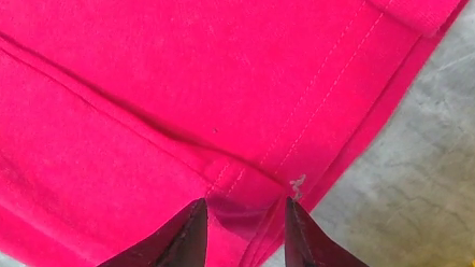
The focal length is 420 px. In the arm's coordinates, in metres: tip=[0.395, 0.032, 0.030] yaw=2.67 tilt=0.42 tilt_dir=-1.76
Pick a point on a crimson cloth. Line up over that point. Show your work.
Crimson cloth: at (123, 61)
Going straight down, the gripper lands at: (249, 190)
Offset right in the image ≈ -0.044 m
Offset up in the image ≈ 0.047 m
Image right, in the arm's axes = (cos(yaw), sin(yaw)) = (cos(2.67), sin(2.67)) = (-0.891, 0.454)
Image up, in the arm's axes = (-sin(yaw), cos(yaw)) = (-0.454, -0.891)
Move = offset right × image right + offset up × image up = -0.044 × (-0.891, 0.454) + 0.047 × (-0.454, -0.891) = (0.018, -0.062) m
Target = tip + move = (0.395, 0.032) + (0.018, -0.062) = (0.413, -0.030) m
Distance to move = √(0.018² + (-0.062)²) = 0.065 m
Lined up before the move (within 0.02 m)? 0.065 ≥ 0.02, so no
